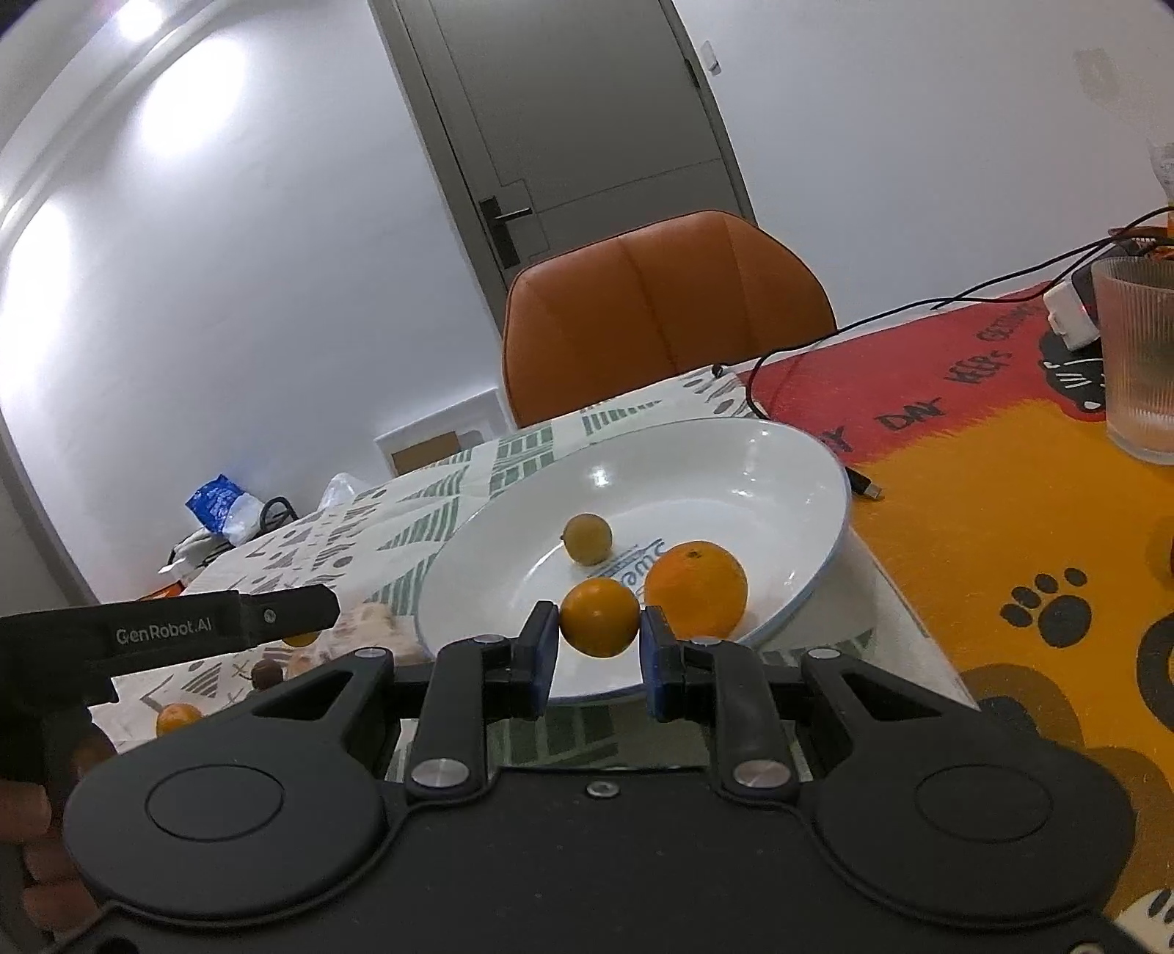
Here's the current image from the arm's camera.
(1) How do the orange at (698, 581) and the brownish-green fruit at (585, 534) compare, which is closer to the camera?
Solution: orange
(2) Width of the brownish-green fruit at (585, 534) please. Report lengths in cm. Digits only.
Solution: 2.6
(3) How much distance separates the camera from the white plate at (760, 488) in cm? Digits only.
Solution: 27.4
